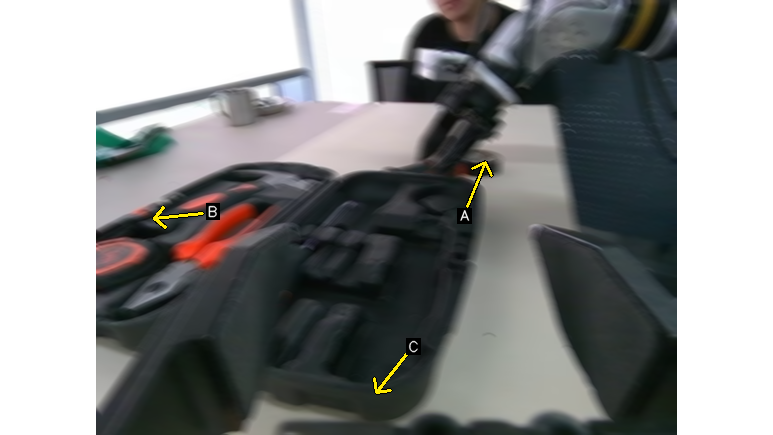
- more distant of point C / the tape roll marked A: The tape roll marked A.
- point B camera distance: 31 centimetres.
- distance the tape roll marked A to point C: 33 centimetres.
